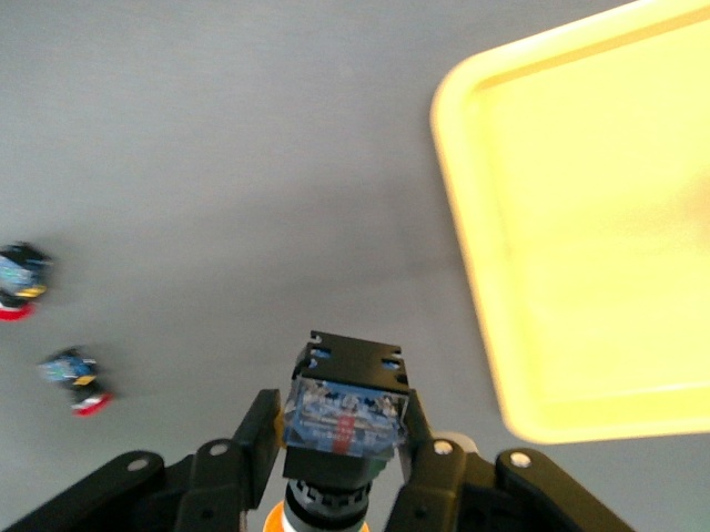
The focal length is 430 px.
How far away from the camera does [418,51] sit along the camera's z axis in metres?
0.290

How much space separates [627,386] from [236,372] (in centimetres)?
37.9

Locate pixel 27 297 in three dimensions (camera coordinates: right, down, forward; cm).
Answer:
(-34.2, 3.1, 43.9)

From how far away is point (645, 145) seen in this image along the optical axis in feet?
0.951

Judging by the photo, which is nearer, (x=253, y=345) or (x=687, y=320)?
(x=687, y=320)

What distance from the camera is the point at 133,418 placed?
52.8cm

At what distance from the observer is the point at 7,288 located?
424 millimetres

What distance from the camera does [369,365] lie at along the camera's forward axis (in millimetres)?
135

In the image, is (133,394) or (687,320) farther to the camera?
(133,394)

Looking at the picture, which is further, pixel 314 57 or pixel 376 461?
pixel 314 57

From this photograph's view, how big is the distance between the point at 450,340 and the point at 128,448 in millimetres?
455

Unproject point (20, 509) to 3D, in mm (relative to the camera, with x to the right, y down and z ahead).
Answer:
(-540, 387, 683)

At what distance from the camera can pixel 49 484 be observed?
636 millimetres

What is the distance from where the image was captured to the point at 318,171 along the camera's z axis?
0.342 meters

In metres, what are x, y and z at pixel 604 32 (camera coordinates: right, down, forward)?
(0.142, -0.136, 0.245)

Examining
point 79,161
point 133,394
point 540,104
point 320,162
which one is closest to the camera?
point 540,104

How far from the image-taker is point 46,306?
46.5cm

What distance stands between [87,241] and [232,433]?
10.55 inches

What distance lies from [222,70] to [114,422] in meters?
0.458

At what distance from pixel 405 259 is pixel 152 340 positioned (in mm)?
292

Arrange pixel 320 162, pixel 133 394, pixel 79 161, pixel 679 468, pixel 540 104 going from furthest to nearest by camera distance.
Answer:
pixel 133 394 → pixel 679 468 → pixel 79 161 → pixel 320 162 → pixel 540 104

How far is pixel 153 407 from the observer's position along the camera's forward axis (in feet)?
1.678

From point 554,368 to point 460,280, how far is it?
0.121 metres
